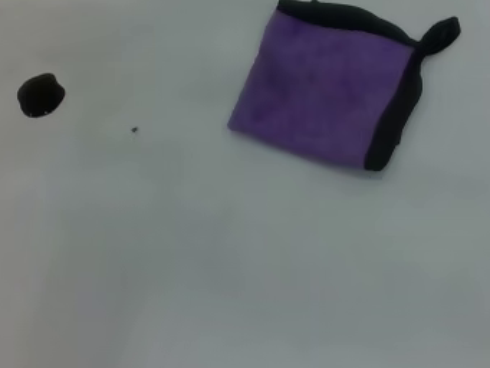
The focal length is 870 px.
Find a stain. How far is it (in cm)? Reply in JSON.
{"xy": [39, 97], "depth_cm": 61.0}
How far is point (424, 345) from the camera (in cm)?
49.9
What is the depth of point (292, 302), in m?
0.518
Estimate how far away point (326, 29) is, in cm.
62.1
